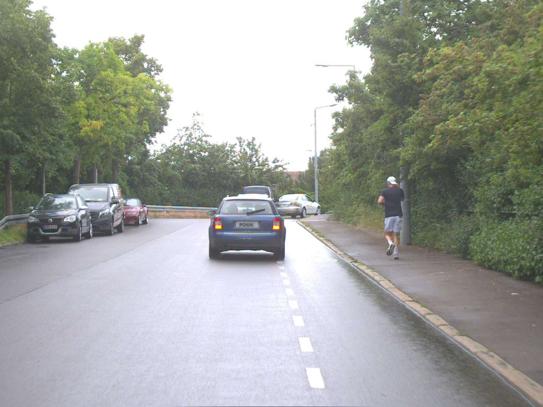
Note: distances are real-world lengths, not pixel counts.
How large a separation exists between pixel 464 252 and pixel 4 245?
13.8 m

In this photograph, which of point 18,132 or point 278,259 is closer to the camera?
point 278,259

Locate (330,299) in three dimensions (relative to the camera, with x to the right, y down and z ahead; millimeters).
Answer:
(830, 1340, 16275)

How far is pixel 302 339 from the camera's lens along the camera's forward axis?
11.9 meters

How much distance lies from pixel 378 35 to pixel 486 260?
14.3 meters

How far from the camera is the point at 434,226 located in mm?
32496

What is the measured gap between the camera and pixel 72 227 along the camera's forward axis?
3604 centimetres

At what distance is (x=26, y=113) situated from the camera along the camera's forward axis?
38.2 metres

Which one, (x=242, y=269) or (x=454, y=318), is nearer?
(x=454, y=318)

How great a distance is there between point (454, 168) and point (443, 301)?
34.6ft

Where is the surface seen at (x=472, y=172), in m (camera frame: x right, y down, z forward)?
(4.31, -0.67, 24.95)

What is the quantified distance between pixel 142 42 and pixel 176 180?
1386 cm

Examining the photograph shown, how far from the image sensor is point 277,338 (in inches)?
465

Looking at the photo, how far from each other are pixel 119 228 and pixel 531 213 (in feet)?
78.9

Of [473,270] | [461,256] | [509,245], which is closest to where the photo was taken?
[509,245]

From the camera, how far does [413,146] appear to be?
97.8 feet

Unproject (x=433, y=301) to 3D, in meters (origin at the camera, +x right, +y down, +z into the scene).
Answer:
(2.22, 1.34, 15.93)

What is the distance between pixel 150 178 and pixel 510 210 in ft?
180

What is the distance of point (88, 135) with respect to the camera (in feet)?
171

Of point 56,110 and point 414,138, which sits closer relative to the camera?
point 414,138

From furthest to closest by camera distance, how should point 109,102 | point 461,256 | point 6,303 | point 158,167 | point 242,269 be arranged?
point 158,167 > point 109,102 > point 461,256 > point 242,269 > point 6,303

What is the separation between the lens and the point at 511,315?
13869 mm

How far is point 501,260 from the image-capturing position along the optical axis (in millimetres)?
19810
